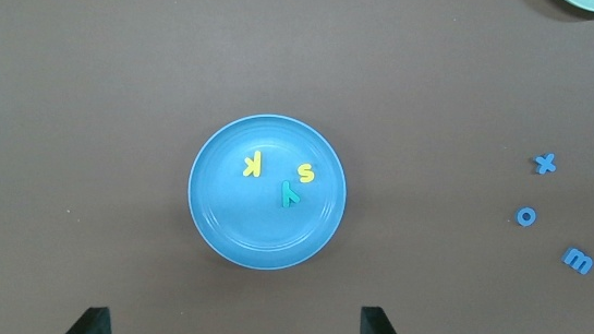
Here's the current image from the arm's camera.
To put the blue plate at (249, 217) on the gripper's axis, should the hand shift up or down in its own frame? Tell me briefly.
Move down.
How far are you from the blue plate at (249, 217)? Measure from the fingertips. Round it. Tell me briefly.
It's 39cm.
